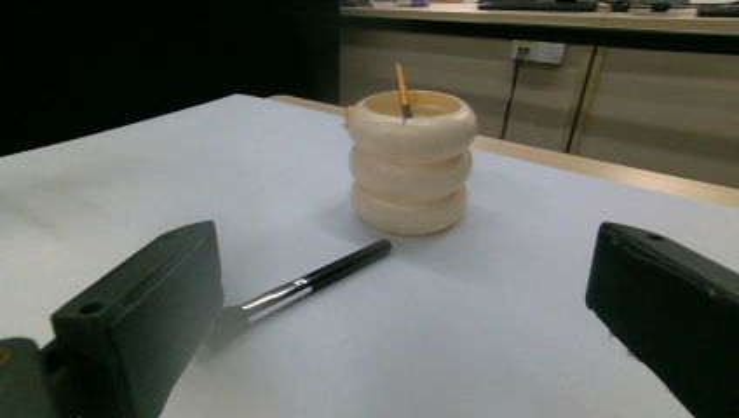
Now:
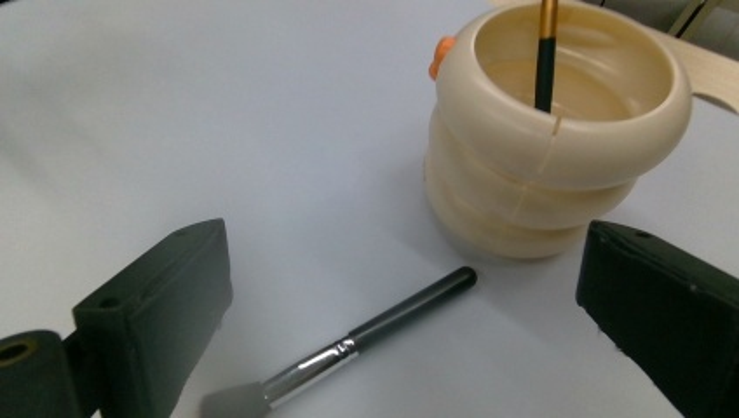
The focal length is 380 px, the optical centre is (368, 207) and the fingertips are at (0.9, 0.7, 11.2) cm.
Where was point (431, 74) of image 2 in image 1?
[345, 127]
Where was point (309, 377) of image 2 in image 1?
[277, 300]
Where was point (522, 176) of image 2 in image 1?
[396, 156]
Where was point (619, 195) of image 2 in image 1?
[464, 165]
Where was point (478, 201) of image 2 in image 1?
[381, 188]
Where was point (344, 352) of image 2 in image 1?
[301, 286]
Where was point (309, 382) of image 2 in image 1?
[277, 304]
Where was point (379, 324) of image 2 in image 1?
[324, 272]
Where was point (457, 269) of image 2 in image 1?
[377, 241]
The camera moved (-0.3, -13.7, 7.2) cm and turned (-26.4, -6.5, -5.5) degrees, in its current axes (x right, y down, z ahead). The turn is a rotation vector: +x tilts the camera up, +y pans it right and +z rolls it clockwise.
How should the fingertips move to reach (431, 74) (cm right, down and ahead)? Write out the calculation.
Same point in image 1: (345, 127)
Lens distortion: small
With the camera's turn undone = (345, 127) rotated by (26.4, 6.5, 5.5) degrees = (408, -93)
Parallax in y = -93 - 74 = -167 px
Pixels from centre = -93 - 207 = -300 px
Depth = (focal length * move down - pixels from centre * move ahead) / parallax = (380 * (-13.7) - (-300) * 7.2) / (-167) = (-5206 - (-2160)) / (-167) = -3046 / (-167) = 18.2 cm
Right of the camera = (x - centre x) * depth / focal length = (431 - 368) * 18.2 / 380 = 3.0 cm
Down from the camera = (y - centre y) * depth / focal length = (74 - 207) * 18.2 / 380 = -6.4 cm
Offset = (right, down, depth) - fingertips = (3.0, -6.4, 18.2) - (0.9, 0.7, 11.2) = (2.1, -7.1, 7.0) cm
If I closed now, would that point be between the fingertips? no
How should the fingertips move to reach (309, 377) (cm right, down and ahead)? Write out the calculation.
Same point in image 1: (277, 300)
Lens distortion: small
With the camera's turn undone = (277, 300) rotated by (26.4, 6.5, 5.5) degrees = (322, 115)
Parallax in y = 115 - 377 = -262 px
Pixels from centre = 115 - 207 = -92 px
Depth = (focal length * move down - pixels from centre * move ahead) / parallax = (380 * (-13.7) - (-92) * 7.2) / (-262) = (-5206 - (-662.4)) / (-262) = -4543.6 / (-262) = 17.3 cm
Right of the camera = (x - centre x) * depth / focal length = (309 - 368) * 17.3 / 380 = -2.7 cm
Down from the camera = (y - centre y) * depth / focal length = (377 - 207) * 17.3 / 380 = 7.7 cm
Offset = (right, down, depth) - fingertips = (-2.7, 7.7, 17.3) - (0.9, 0.7, 11.2) = (-3.6, 7.0, 6.1) cm
If I closed now, would that point be between the fingertips? no
